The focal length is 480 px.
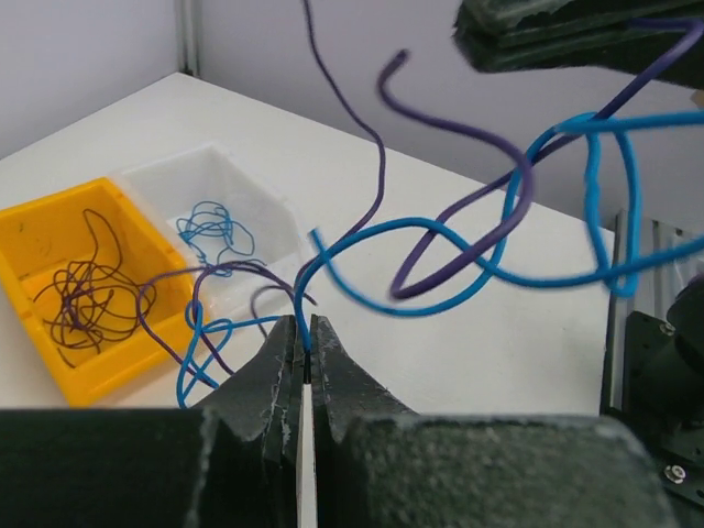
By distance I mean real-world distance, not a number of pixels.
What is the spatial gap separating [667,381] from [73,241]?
55.3 cm

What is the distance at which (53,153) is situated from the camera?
0.563 meters

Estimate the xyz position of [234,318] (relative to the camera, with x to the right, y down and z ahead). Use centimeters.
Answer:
(-10.3, 4.8, 40.6)

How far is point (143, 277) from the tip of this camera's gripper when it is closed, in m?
0.328

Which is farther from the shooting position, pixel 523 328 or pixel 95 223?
pixel 523 328

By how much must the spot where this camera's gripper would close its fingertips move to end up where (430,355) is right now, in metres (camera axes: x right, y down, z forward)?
(0.086, 0.065, 0.300)

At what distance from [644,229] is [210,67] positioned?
70.1cm

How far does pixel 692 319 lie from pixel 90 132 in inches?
27.21

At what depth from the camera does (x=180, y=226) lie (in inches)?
19.78

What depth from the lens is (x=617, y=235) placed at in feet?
2.169

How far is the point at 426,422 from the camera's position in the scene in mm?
32

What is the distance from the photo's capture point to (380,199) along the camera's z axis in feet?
1.974

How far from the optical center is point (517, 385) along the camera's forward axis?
444mm

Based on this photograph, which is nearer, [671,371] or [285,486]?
[285,486]

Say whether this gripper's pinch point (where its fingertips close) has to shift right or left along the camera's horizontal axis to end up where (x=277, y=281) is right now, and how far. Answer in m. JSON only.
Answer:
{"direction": "left", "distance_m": 0.054}

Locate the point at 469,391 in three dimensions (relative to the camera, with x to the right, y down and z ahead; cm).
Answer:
(10.2, 11.4, 42.9)

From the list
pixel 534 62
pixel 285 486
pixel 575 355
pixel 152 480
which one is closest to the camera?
pixel 152 480

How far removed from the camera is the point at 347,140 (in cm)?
69.8

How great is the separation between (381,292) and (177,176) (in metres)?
0.242

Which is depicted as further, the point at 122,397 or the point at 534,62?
the point at 122,397

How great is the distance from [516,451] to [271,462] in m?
0.024

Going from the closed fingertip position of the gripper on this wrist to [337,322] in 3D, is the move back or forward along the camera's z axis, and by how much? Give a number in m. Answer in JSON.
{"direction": "forward", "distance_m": 0.306}

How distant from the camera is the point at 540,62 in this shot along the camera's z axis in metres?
0.094

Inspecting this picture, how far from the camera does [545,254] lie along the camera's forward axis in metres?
0.589

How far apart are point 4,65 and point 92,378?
0.412 meters

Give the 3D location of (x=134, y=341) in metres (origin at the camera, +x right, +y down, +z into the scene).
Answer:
(-0.166, 0.059, 0.345)

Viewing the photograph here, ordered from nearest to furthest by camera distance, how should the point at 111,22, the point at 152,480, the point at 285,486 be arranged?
the point at 152,480 < the point at 285,486 < the point at 111,22
